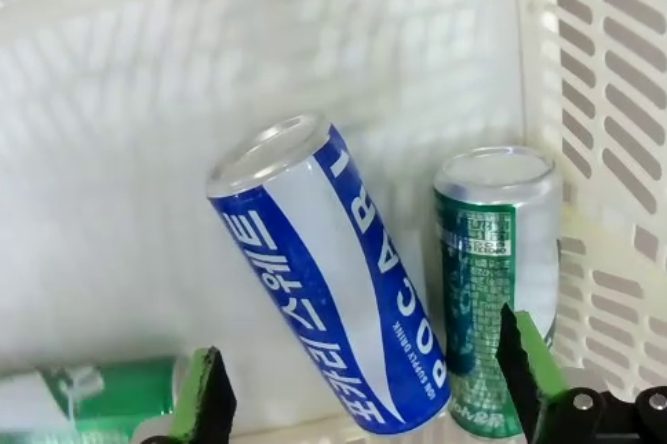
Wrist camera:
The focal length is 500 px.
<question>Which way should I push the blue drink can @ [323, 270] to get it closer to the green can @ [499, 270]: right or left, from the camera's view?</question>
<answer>right</answer>
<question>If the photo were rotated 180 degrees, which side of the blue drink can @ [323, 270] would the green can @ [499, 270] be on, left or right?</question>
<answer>left</answer>
